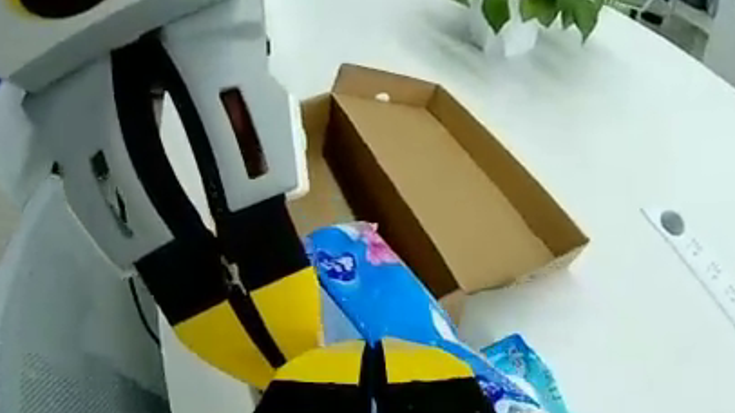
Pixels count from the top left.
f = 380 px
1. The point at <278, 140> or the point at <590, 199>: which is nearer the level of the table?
The point at <590, 199>.
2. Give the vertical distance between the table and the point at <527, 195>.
Around 3.4 centimetres.
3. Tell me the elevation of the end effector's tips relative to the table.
Around 20.7 centimetres.
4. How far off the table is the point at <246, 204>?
Around 26.2 centimetres.
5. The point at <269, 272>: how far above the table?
Around 24.6 centimetres.
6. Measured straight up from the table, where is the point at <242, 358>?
Around 22.7 centimetres.
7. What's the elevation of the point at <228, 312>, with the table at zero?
Around 24.0 centimetres.
